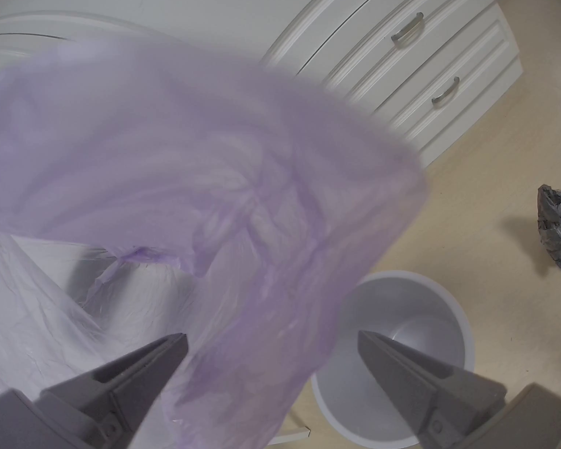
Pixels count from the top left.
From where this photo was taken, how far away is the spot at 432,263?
377 millimeters

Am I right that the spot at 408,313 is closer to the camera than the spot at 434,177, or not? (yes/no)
yes

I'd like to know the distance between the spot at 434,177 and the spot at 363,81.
334 millimeters

